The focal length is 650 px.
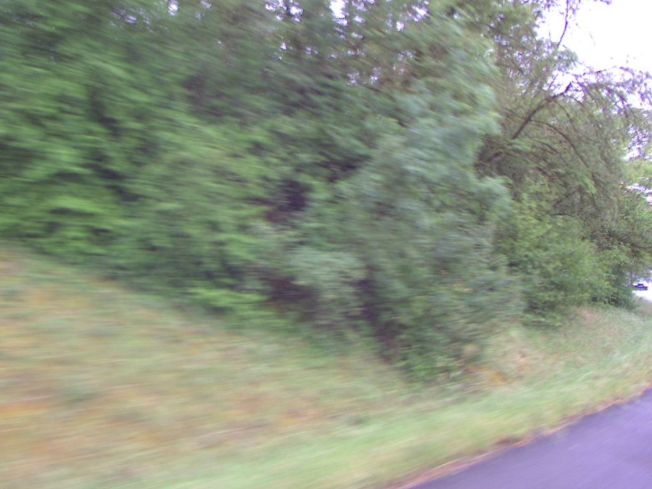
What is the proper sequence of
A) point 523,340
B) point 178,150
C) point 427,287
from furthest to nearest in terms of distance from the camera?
point 523,340 > point 427,287 > point 178,150

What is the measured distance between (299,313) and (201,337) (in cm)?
208

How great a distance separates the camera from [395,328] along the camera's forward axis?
995cm

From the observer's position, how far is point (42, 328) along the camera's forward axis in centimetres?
604

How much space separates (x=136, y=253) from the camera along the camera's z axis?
25.7ft

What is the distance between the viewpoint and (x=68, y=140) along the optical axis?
312 inches

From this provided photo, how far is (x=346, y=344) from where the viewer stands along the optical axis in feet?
29.2

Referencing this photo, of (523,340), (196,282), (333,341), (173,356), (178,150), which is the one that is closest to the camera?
(173,356)

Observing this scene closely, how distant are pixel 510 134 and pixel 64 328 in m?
17.1

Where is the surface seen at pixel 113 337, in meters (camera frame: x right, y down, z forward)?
(-2.21, 0.93, 6.47)

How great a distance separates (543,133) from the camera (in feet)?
63.1

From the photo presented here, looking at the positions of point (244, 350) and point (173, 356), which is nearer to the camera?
point (173, 356)

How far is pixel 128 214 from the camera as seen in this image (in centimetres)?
872

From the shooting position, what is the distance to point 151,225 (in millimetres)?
7574

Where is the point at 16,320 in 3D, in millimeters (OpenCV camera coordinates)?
(-3057, 715, 5993)

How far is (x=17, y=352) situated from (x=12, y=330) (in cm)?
37

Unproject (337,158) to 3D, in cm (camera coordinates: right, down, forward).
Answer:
(19, -162, 1332)

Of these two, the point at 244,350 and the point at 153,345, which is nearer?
the point at 153,345

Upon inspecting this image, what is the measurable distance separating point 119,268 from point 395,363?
3.92m

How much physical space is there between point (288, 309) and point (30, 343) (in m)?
4.09

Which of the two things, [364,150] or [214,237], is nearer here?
[214,237]

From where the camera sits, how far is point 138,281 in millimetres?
7940

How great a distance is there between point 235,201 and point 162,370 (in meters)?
3.17
